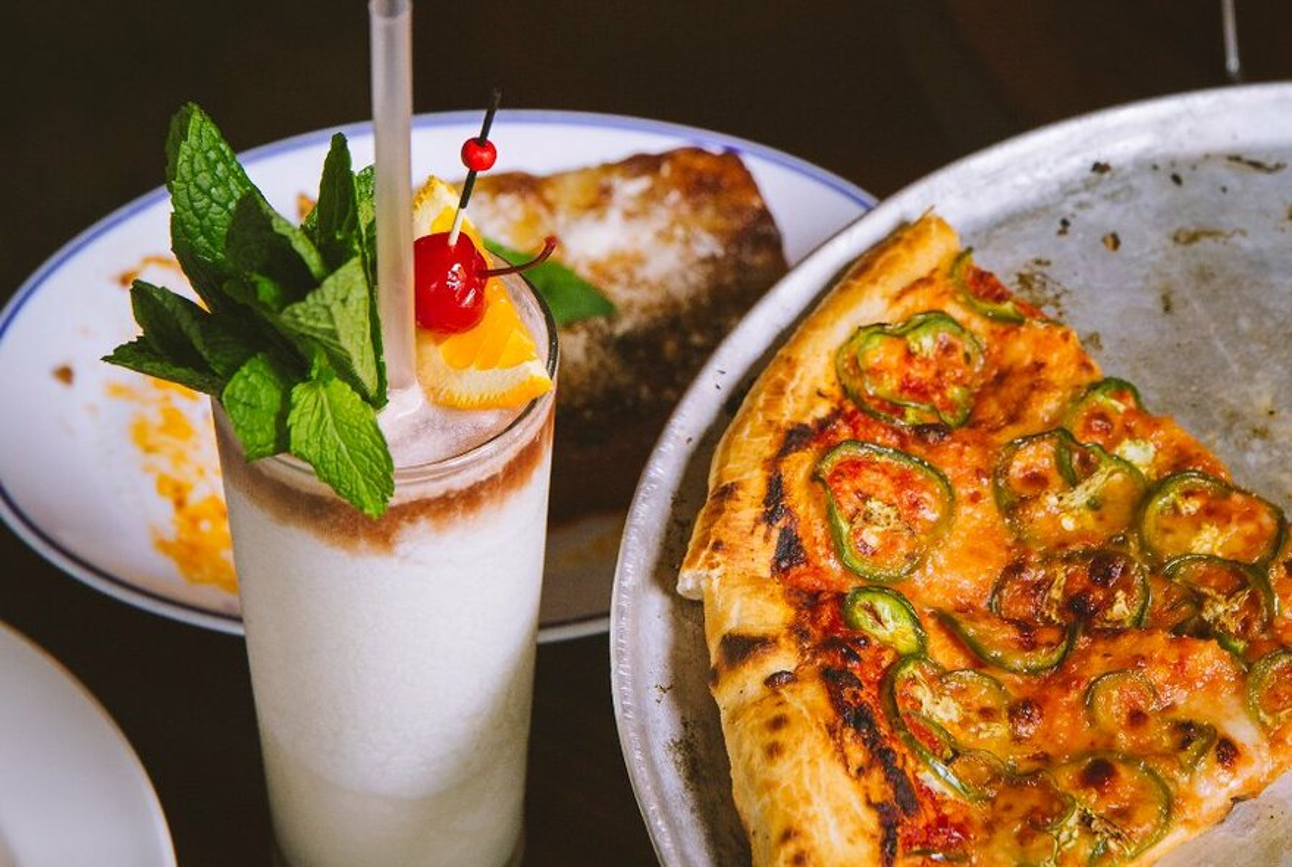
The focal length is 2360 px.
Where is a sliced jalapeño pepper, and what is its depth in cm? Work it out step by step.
Position in the image: (1075, 590)
Opposite edges: (991, 591), (1147, 588)
Size in the image = sqrt((1147 - 991)^2 + (591 - 588)^2) = 156 px
True size ≈ 3.8 cm
Depth = focal length * true size / size in the image = 2360 * 3.8 / 156 = 57.5 cm
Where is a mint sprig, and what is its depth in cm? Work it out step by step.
Position in the image: (272, 313)
Opposite edges: (184, 108), (372, 516)
Size in the image = sqrt((372 - 184)^2 + (516 - 108)^2) = 449 px
True size ≈ 8.7 cm
Depth = focal length * true size / size in the image = 2360 * 8.7 / 449 = 45.7 cm
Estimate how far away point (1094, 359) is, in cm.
63.6
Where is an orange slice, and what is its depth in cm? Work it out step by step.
Position in the image: (483, 360)
Opposite edges: (417, 376), (536, 347)
Size in the image = sqrt((536 - 417)^2 + (376 - 347)^2) = 122 px
True size ≈ 2.5 cm
Depth = focal length * true size / size in the image = 2360 * 2.5 / 122 = 48.4 cm
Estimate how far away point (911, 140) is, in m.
0.801
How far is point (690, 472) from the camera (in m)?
0.586
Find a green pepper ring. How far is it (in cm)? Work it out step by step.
Position in the image: (900, 332)
Opposite edges: (837, 375), (981, 357)
Size in the image = sqrt((981 - 837)^2 + (375 - 357)^2) = 145 px
True size ≈ 3.7 cm
Depth = focal length * true size / size in the image = 2360 * 3.7 / 145 = 60.2 cm
